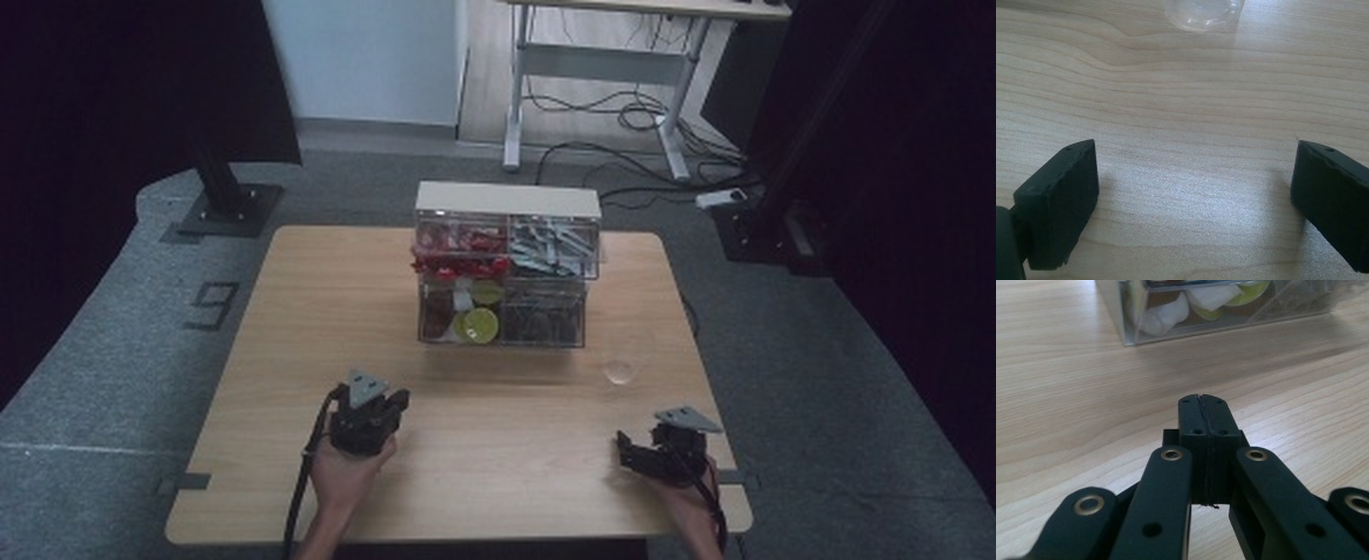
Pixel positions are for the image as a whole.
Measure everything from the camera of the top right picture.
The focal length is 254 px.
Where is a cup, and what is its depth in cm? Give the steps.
Pixel: (1203, 13)
Edges: (1166, 16), (1239, 16)
Span in the image = 1239 - 1166 = 73 px
True span ≈ 4.5 cm
Depth = focal length * true span / span in the image = 254 * 4.5 / 73 = 15.7 cm
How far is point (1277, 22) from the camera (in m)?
0.154
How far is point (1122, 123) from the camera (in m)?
0.119
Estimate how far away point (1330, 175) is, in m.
0.071
